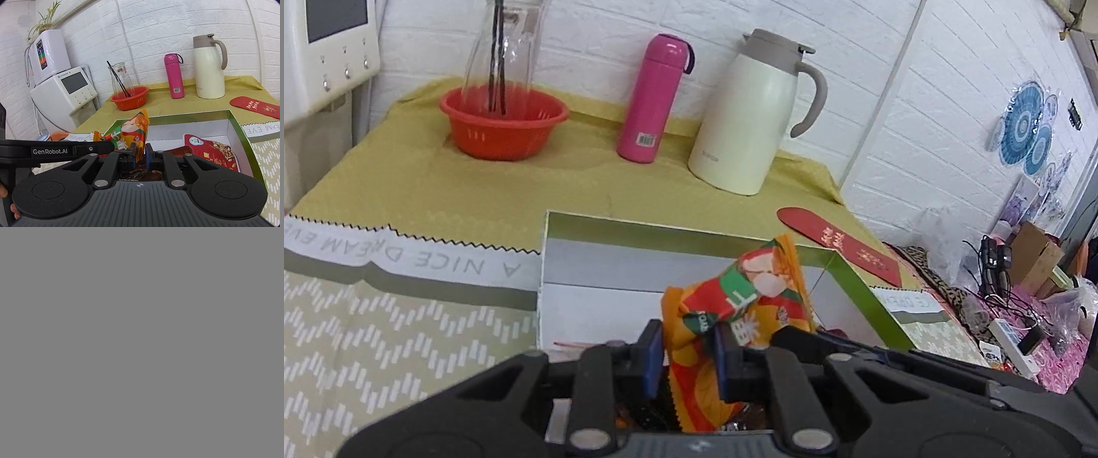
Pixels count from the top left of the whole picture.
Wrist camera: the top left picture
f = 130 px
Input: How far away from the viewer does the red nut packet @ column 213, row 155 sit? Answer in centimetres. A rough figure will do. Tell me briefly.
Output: 19 cm.
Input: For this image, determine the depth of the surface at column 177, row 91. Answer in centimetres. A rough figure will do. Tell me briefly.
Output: 56 cm or so.
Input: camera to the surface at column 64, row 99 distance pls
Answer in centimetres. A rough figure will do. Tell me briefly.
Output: 59 cm.
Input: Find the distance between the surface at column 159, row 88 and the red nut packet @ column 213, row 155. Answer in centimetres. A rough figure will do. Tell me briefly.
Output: My estimate is 50 cm.
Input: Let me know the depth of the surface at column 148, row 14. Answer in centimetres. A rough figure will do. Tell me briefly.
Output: It's about 50 cm away.
